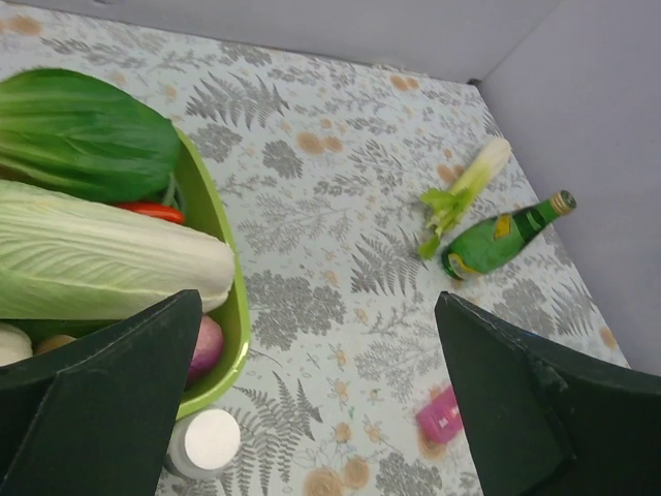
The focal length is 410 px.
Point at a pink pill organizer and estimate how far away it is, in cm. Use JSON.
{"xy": [439, 419], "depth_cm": 45.8}
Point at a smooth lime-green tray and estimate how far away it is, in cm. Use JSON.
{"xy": [205, 216], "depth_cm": 37.7}
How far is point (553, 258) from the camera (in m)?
0.742
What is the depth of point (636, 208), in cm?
70.7
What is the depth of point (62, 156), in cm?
28.7
